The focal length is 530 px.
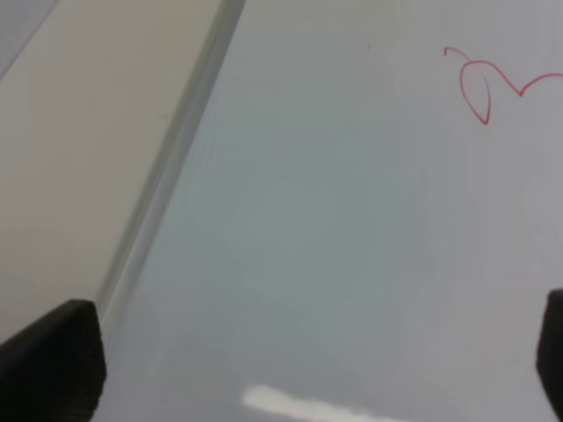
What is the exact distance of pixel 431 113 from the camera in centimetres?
45.7

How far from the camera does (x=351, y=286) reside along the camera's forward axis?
0.367 metres

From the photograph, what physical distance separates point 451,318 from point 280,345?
119 millimetres

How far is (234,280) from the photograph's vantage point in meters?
0.360

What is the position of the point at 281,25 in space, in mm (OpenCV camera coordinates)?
(-5, -178, 504)

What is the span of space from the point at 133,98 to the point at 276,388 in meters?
0.266

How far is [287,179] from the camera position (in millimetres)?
413

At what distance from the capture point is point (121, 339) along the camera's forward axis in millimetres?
326

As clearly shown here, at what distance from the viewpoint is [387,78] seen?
0.475 m

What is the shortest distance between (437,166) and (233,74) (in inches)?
7.53

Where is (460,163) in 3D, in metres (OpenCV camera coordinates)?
(0.140, -0.041, 0.433)

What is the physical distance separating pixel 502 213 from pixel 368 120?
13.1cm

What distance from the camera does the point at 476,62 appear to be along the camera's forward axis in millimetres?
493

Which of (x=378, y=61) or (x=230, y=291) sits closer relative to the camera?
(x=230, y=291)

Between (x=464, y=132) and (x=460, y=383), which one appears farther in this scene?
(x=464, y=132)

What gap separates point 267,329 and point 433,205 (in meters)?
0.164

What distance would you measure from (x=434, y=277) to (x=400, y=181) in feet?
0.273

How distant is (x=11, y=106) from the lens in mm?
428

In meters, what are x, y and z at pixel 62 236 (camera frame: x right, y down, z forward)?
(-0.152, 0.015, 0.365)

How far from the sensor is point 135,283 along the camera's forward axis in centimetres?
35.0
